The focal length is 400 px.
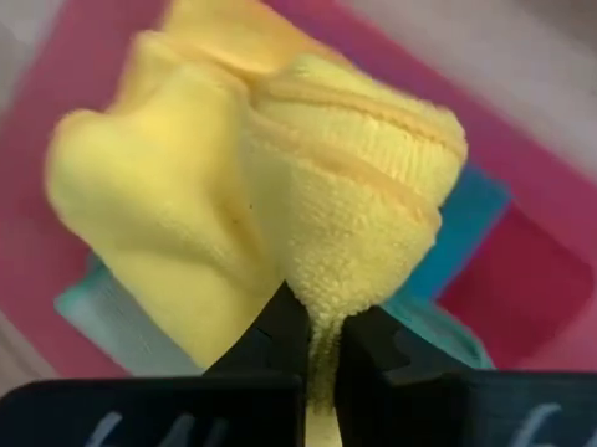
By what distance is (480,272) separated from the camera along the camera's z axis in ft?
0.62

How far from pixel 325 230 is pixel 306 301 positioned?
1.6cm

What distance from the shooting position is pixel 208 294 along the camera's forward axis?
11.9cm

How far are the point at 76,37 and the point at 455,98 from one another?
0.22 metres

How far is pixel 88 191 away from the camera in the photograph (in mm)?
118

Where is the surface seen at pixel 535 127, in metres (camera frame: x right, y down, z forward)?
(0.103, -0.042, 0.180)

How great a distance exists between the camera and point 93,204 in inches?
4.72

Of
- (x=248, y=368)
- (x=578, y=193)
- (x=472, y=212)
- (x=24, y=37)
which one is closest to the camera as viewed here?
(x=248, y=368)

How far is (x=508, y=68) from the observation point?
181mm

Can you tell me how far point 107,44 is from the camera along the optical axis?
0.23m

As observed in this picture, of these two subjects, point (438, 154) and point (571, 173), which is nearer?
point (438, 154)

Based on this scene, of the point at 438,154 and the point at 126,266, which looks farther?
the point at 126,266

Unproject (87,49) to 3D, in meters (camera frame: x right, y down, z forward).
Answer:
(-0.127, -0.105, 0.235)

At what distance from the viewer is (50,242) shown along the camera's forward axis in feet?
0.82

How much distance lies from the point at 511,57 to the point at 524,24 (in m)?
0.01

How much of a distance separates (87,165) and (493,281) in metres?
0.17

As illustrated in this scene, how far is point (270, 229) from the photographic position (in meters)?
0.10
